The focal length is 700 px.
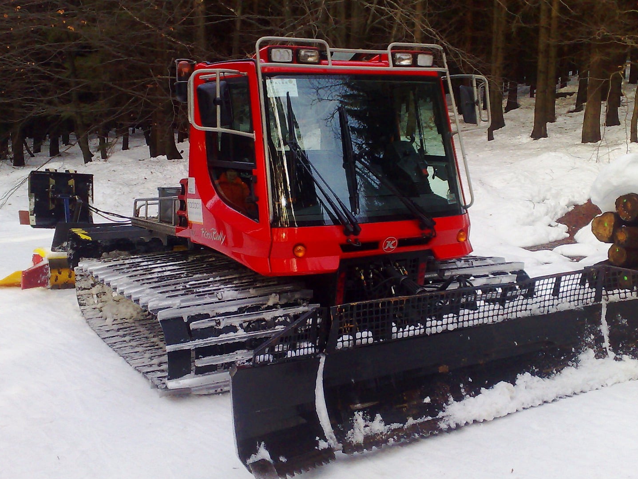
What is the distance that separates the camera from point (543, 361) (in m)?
4.45

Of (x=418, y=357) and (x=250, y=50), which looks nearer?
(x=418, y=357)

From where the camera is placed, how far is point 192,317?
4.83m

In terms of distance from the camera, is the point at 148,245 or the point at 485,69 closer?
the point at 148,245

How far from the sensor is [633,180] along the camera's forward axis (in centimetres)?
725

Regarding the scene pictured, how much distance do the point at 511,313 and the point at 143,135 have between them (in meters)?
32.0

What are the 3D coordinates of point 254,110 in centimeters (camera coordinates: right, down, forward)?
(-45, -90, 489)

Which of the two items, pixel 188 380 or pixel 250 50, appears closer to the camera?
pixel 188 380

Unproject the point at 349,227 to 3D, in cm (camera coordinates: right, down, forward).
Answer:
(21, -8, 477)

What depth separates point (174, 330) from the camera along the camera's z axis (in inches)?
186

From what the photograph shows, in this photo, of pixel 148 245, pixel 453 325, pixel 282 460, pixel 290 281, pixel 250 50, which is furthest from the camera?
pixel 250 50

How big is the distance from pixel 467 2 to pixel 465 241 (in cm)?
1905

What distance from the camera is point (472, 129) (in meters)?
5.28

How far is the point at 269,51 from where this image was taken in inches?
191

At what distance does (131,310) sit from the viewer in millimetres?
6972

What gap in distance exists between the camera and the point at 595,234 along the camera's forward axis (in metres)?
7.68

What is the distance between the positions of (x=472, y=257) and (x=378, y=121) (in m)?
1.69

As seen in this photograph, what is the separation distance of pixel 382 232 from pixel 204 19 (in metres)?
13.3

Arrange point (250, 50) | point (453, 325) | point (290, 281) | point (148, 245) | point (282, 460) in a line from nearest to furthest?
1. point (282, 460)
2. point (453, 325)
3. point (290, 281)
4. point (148, 245)
5. point (250, 50)

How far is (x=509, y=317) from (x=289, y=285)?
1.68 meters

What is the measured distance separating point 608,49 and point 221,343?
16574 mm

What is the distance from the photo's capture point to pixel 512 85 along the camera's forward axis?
28003mm

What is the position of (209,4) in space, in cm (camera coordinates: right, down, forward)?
(-262, -561, 1673)
